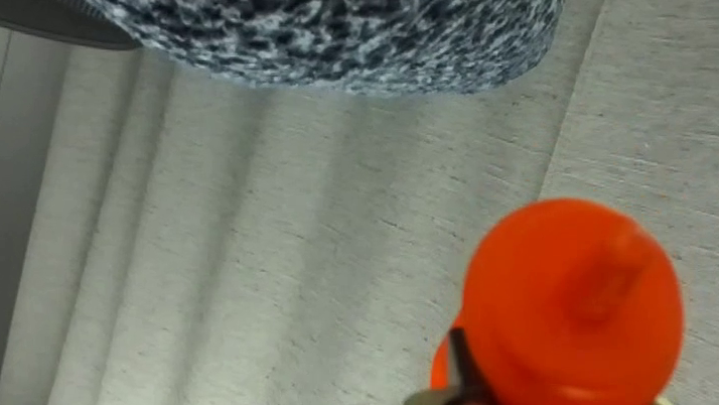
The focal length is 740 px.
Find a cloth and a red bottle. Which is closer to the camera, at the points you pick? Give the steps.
Cloth: at (351, 4), depth ≈ 27.4 cm
Red bottle: at (571, 318), depth ≈ 11.6 cm
Compare the depths: 11.6 < 27.4
Answer: red bottle
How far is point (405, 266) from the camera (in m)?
1.02
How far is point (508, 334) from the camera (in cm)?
11.6
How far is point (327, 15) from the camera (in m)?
0.27
